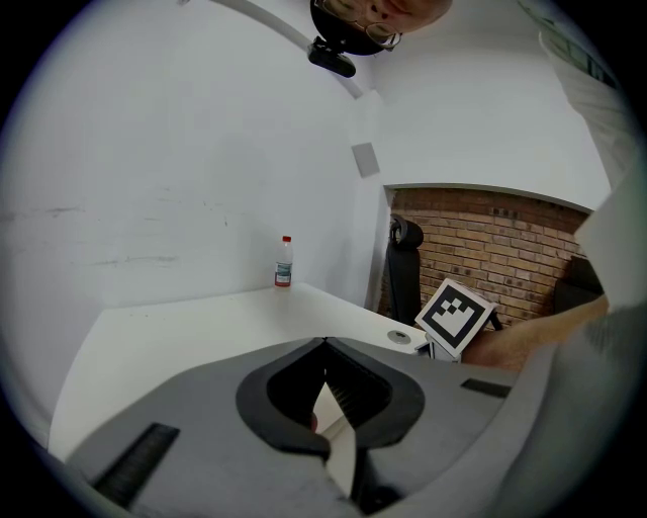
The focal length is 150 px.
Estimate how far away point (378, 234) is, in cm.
108.9
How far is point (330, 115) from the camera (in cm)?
74.6
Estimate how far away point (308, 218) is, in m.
0.771
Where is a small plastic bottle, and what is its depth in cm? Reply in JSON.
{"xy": [284, 265], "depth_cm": 56.9}
